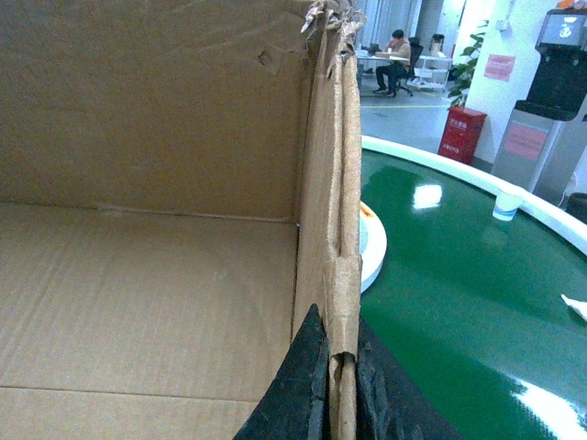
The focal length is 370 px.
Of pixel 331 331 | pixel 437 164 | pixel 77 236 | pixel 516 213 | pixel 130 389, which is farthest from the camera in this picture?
pixel 437 164

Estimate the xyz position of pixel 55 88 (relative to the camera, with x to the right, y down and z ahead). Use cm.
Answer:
(-15.1, -8.6, 22.4)

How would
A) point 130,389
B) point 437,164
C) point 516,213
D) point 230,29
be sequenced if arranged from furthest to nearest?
1. point 437,164
2. point 516,213
3. point 130,389
4. point 230,29

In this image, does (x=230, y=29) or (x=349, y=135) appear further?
(x=230, y=29)

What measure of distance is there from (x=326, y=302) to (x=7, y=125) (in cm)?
28.0

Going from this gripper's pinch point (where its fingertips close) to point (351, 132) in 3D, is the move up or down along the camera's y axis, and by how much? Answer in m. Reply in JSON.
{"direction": "up", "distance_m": 0.052}

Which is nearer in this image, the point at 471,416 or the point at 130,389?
the point at 130,389

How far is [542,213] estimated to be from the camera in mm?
1011

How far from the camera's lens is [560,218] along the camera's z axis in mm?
980

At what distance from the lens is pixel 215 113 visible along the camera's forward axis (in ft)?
0.763

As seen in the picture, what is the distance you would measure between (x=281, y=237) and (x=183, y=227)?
0.278ft

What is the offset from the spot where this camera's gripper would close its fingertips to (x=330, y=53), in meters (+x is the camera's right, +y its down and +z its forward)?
(0.004, -0.096, 0.053)

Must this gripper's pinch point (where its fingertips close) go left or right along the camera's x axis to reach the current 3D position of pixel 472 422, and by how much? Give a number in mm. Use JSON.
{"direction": "right", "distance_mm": 217}

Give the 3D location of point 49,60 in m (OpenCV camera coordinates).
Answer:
(-0.144, -0.096, 0.209)

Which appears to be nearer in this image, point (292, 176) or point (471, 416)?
point (292, 176)

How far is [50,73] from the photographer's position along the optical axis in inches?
8.50

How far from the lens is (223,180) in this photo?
28.5 cm

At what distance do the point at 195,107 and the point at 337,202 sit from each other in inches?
6.57

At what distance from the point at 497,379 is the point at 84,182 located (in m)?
0.588

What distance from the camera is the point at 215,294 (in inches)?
11.01

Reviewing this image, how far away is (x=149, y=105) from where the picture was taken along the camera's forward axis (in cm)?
23.1

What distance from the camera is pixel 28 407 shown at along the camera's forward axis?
0.224 meters

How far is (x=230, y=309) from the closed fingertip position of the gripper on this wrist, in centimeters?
18.6

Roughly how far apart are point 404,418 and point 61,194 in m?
0.335

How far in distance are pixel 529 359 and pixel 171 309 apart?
0.571 m

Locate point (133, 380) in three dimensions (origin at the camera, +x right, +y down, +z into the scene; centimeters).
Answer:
(-10.9, 10.1, 23.8)

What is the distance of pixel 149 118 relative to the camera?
0.785 feet
